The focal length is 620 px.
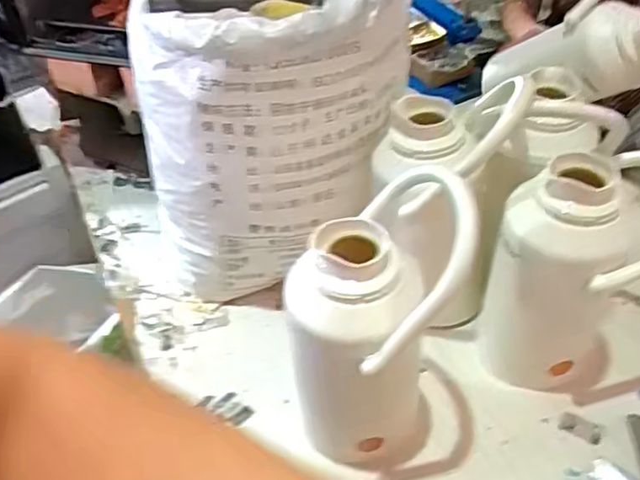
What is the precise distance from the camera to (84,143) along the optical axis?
1541 mm

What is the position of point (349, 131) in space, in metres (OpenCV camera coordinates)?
(0.042, -0.150, 0.857)

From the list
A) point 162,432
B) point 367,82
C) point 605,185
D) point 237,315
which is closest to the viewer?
point 162,432

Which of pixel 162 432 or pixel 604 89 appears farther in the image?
pixel 604 89

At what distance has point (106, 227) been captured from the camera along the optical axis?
1.228 meters

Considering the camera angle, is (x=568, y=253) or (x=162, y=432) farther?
(x=568, y=253)

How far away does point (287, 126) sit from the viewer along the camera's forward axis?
31.37 inches

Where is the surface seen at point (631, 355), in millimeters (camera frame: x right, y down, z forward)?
(461, 172, 905)

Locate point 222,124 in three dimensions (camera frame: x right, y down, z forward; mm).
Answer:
(-124, -147, 790)

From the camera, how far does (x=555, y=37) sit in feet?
3.736

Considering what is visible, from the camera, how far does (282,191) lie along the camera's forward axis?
881mm

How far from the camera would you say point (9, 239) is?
1.342m

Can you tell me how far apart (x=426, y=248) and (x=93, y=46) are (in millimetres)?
781

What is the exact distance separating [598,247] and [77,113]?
1238mm

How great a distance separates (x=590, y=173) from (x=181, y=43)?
504 millimetres

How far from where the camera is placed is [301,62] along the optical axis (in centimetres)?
72.8

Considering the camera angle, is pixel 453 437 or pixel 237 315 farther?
pixel 237 315

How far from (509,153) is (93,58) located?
2.517 feet

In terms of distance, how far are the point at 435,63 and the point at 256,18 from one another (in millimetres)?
908

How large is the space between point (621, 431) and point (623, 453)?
3.2 cm

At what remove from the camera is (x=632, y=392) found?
0.883 m

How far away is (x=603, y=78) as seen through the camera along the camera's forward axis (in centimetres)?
110.0

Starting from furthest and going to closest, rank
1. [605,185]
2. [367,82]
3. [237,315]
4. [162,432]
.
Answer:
[237,315]
[367,82]
[605,185]
[162,432]
